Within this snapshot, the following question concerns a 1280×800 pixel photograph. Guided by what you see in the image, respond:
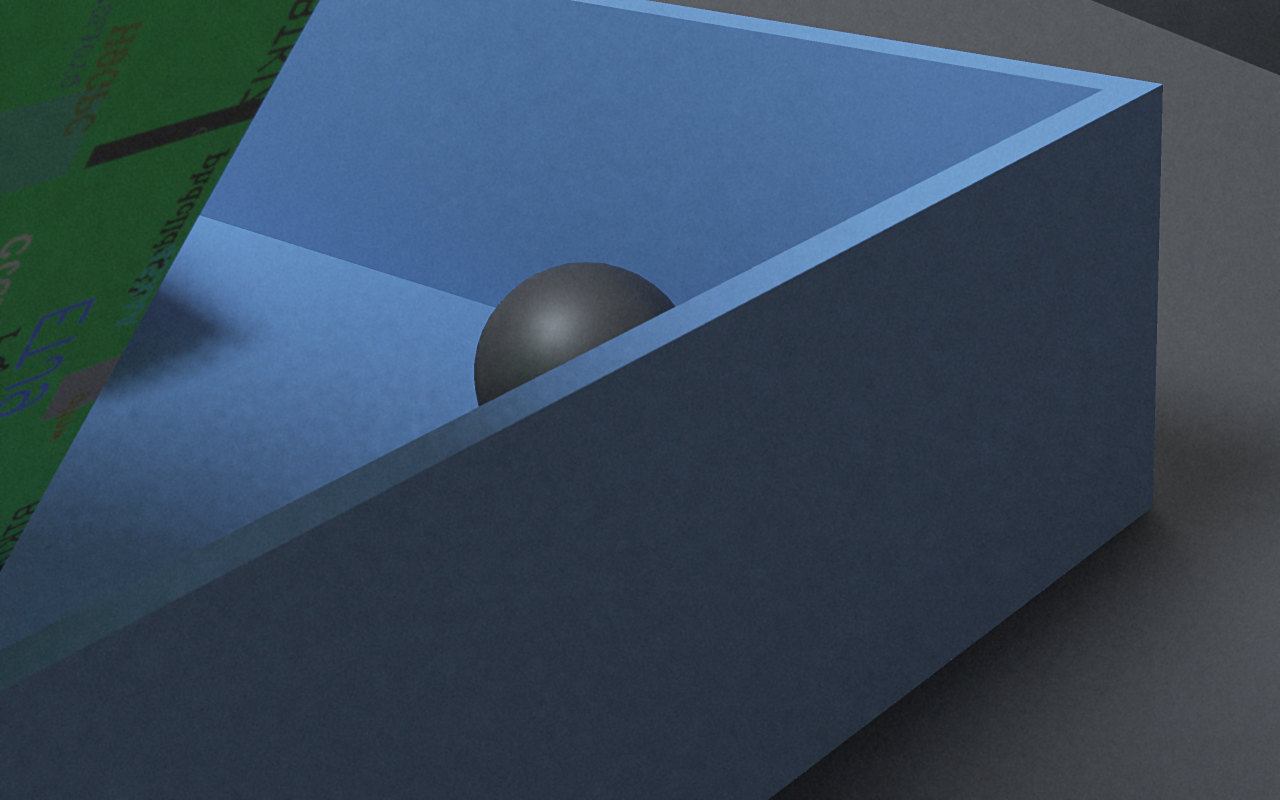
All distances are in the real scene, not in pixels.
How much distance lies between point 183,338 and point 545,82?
0.333 feet

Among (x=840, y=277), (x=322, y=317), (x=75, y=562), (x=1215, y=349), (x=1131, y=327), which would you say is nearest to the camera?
(x=840, y=277)

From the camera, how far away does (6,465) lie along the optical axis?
205 mm

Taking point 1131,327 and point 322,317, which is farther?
point 322,317

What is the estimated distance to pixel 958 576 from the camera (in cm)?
31.6

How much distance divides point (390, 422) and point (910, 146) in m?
0.117

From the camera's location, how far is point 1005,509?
32.2cm

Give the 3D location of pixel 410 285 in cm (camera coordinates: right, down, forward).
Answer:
(-5.1, -2.6, 46.9)

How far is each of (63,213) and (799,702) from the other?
0.153m

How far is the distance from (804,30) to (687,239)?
0.172ft

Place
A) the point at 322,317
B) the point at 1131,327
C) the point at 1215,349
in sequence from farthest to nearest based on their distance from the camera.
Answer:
the point at 322,317, the point at 1215,349, the point at 1131,327

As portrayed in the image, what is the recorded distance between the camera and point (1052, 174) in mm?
308

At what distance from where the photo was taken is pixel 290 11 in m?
0.167

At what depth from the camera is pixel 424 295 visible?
1.519 ft

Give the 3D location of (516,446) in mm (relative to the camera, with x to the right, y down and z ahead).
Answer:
(-14, 5, 238)

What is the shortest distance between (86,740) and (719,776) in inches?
4.10

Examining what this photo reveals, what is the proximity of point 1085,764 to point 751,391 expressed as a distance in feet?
0.250

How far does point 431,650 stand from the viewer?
23.6 centimetres

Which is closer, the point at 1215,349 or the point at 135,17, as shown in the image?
the point at 135,17

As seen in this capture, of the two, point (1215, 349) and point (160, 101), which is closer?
point (160, 101)

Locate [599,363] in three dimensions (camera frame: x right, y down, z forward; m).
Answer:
(-0.005, -0.004, 0.249)

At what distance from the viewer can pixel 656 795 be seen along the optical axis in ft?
0.898

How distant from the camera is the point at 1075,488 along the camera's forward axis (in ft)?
1.103
